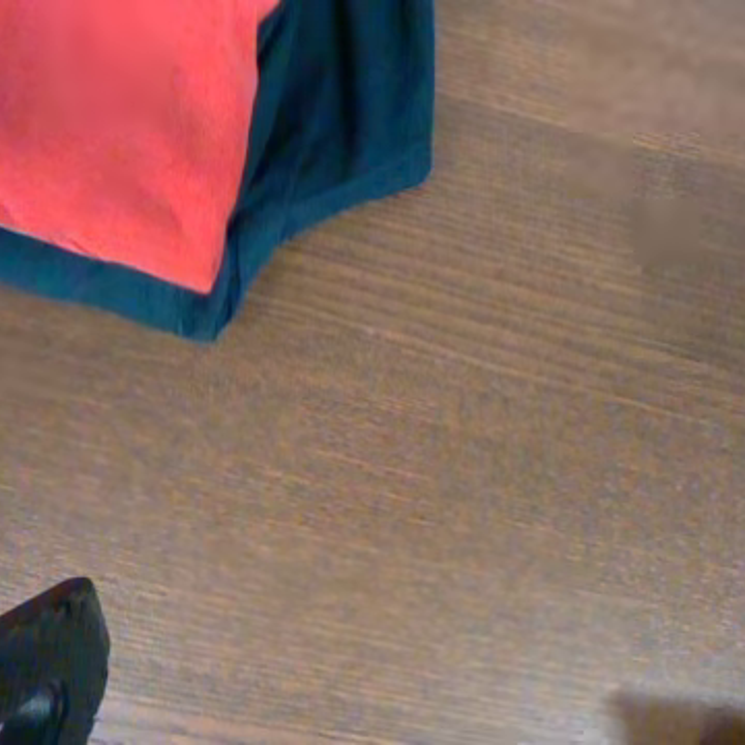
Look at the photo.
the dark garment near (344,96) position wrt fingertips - Left: 3.5 cm; up: 5.5 cm; forward: 20.2 cm
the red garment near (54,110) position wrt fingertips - Left: 9.1 cm; up: 5.9 cm; forward: 10.1 cm
